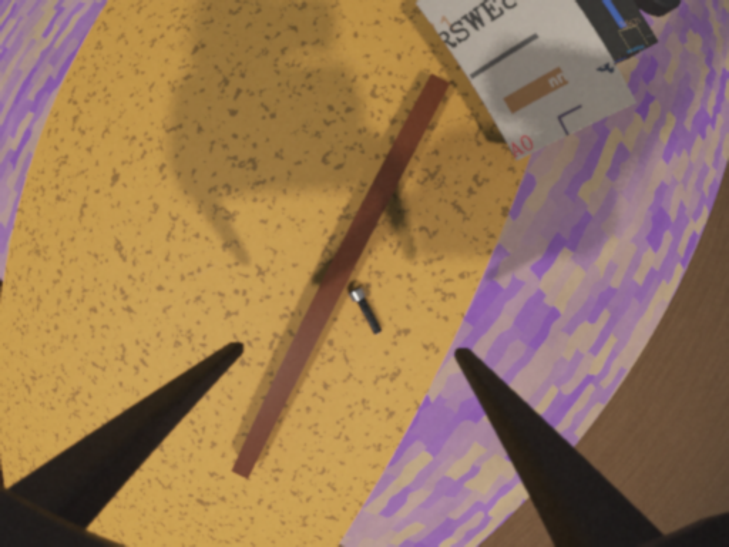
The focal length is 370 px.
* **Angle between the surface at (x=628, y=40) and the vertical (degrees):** 90 degrees
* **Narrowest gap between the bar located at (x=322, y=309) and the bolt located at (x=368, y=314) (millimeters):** 4 mm
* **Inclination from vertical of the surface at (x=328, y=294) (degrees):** 90 degrees
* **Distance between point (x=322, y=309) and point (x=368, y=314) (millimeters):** 29 mm
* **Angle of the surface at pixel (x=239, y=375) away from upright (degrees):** 90 degrees
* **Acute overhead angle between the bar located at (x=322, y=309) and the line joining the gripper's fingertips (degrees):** 64 degrees
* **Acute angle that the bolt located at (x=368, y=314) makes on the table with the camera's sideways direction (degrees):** 62 degrees
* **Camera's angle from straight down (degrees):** 6 degrees
